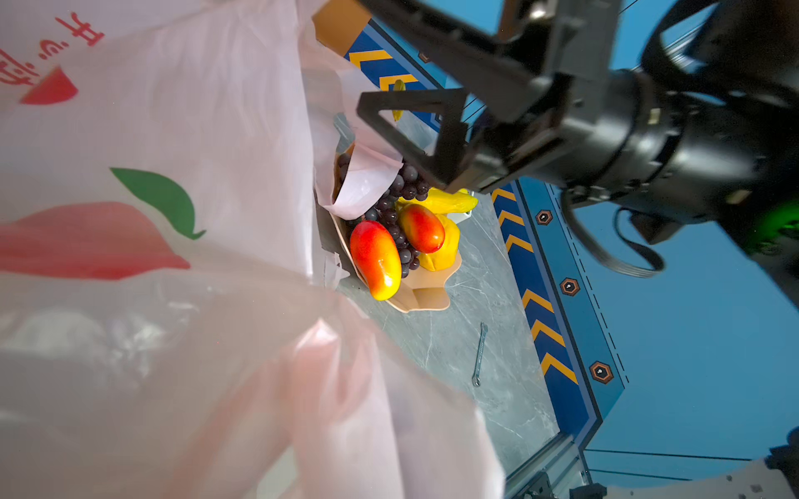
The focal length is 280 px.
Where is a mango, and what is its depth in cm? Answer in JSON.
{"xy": [373, 246], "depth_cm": 29.4}
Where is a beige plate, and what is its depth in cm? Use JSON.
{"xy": [423, 293], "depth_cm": 40.4}
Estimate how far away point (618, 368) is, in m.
0.638
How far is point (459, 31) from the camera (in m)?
0.098
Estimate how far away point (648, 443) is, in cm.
57.8
